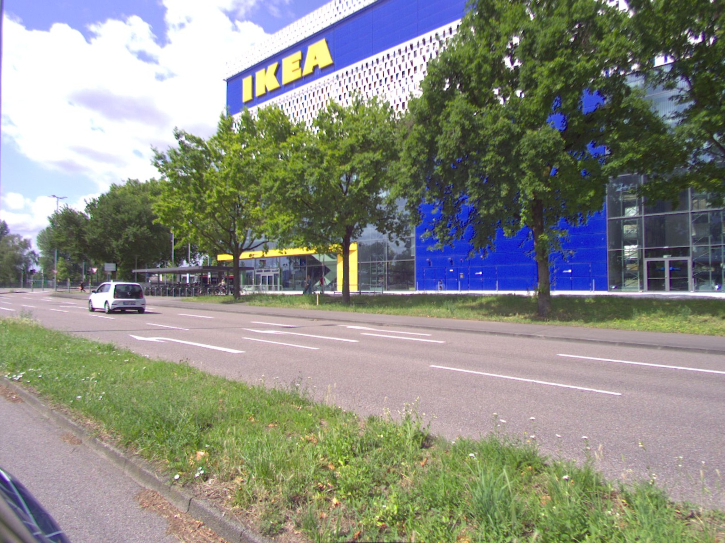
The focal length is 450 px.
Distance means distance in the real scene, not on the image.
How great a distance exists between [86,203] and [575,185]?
5202 centimetres

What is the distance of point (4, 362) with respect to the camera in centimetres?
678

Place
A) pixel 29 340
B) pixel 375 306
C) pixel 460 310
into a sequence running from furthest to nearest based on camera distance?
pixel 375 306
pixel 460 310
pixel 29 340

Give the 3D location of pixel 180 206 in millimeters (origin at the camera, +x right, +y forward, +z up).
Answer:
(-12118, 30559, 4266)

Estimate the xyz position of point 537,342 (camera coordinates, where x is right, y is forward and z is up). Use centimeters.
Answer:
(507, 1294, -200)

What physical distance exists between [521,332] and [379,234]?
19019 millimetres

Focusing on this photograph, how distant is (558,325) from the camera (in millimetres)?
16411

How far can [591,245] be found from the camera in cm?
3275

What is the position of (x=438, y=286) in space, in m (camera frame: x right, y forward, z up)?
(6.91, 40.63, -1.32)

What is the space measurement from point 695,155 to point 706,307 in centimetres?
628

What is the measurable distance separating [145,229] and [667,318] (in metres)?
46.5

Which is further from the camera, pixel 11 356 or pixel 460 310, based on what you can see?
pixel 460 310

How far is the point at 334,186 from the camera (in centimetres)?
2319

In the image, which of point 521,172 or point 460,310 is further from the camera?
point 460,310

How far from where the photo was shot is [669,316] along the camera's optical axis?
673 inches

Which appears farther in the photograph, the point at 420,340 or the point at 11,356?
the point at 420,340

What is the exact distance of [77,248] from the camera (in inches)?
1874

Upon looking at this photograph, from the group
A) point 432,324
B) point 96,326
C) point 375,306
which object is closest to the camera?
point 96,326

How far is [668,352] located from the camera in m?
11.0

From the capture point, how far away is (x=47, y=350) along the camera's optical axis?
27.1 feet

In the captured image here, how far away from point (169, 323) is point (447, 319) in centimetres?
1118

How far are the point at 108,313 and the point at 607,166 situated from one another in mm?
21123

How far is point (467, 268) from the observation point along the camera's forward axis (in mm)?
39354
